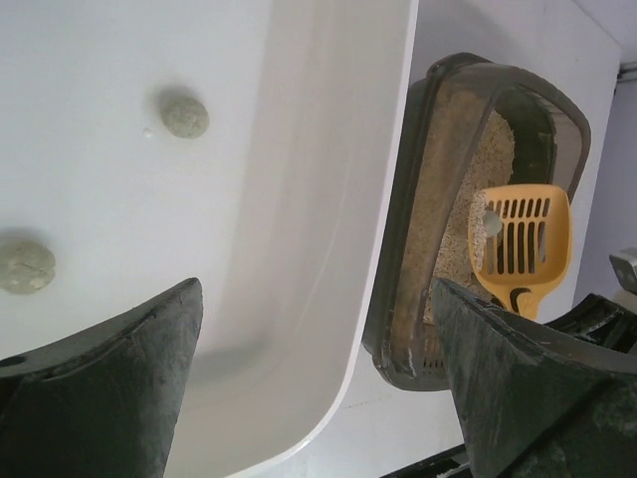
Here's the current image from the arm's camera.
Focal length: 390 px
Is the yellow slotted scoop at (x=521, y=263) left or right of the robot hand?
Right, as far as I can tell.
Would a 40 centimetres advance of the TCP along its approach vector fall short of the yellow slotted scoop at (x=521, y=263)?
No.
